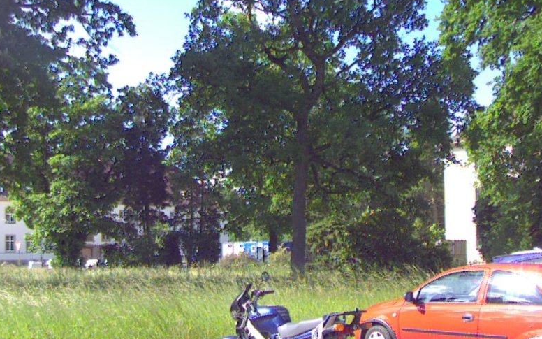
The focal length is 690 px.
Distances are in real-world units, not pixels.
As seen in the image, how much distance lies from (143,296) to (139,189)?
4163 cm

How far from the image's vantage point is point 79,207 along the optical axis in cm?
4754

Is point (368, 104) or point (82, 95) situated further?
point (82, 95)

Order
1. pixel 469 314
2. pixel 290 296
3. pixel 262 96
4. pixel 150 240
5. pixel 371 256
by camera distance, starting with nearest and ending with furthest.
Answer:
pixel 469 314, pixel 290 296, pixel 262 96, pixel 371 256, pixel 150 240

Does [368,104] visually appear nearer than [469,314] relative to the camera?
No

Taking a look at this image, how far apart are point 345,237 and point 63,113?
2573cm

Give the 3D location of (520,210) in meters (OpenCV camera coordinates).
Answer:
(10.54, 1.75, 31.06)

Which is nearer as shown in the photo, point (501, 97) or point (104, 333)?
point (104, 333)

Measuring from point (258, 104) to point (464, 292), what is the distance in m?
14.5

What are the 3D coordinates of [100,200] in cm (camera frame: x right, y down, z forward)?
(-1410, 238, 5572)

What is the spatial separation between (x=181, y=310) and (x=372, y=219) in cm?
2741

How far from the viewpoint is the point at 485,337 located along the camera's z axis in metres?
8.39

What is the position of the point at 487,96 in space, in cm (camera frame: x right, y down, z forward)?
(1051, -339, 3618)

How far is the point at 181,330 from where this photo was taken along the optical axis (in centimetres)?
921

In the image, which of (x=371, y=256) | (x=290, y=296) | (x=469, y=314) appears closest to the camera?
(x=469, y=314)

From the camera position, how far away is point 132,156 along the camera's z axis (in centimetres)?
5157

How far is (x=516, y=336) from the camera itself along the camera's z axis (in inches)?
317

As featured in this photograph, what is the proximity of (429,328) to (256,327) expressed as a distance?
107 inches

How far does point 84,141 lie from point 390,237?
2812 centimetres

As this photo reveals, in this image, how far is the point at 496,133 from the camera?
35329mm

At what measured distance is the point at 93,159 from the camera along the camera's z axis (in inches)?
2073

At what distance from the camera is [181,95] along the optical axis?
2840cm

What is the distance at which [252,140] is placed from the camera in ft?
95.5
